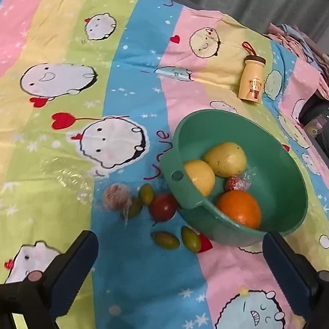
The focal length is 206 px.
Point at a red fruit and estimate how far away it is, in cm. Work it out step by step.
Location: (162, 207)
Edges: (157, 195), (169, 220)
Size in the image = √((169 - 157)² + (220 - 195)²) = 28 px
Real size ≈ 3.2 cm
Depth = focal length × real size / size in the image = 206 × 3.2 / 28 = 23.5 cm
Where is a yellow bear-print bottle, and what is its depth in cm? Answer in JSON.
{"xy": [251, 77], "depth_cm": 50.9}
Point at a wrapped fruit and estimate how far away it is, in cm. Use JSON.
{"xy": [114, 196], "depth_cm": 20.9}
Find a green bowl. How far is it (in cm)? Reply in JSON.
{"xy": [296, 172], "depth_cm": 29.0}
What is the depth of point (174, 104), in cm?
39.1
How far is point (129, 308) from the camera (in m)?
0.164
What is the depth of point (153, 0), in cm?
38.6
